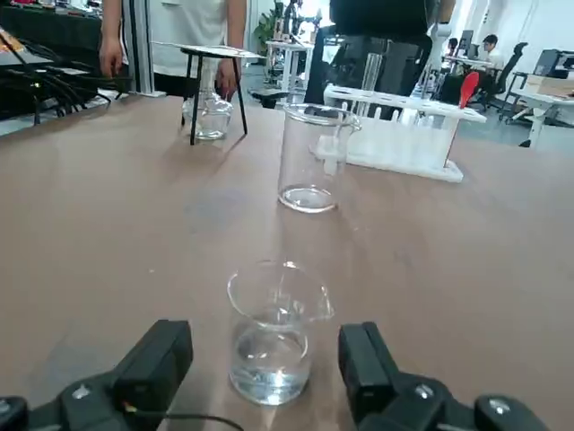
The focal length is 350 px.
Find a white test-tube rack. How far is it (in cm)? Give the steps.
Position in the image: (411, 144)
Edge pixels: (393, 170), (407, 97)
Apparent size = sqrt((407 - 393)^2 + (170 - 97)^2) = 74 px
Physical size ≈ 10.4 cm
Depth = focal length * physical size / apparent size = 350 * 10.4 / 74 = 49.2 cm
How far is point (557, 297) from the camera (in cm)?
28.9
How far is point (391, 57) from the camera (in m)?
1.385
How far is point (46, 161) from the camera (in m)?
0.407
